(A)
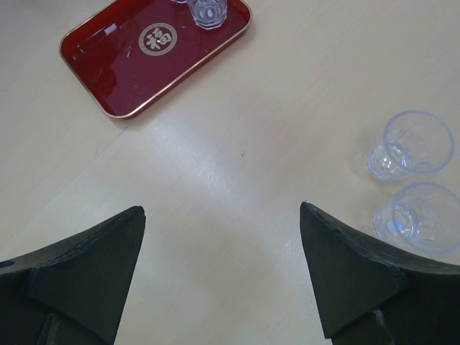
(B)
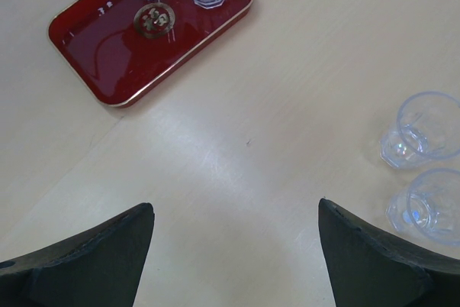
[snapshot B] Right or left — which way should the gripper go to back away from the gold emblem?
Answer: Right
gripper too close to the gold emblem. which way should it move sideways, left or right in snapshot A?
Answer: Right
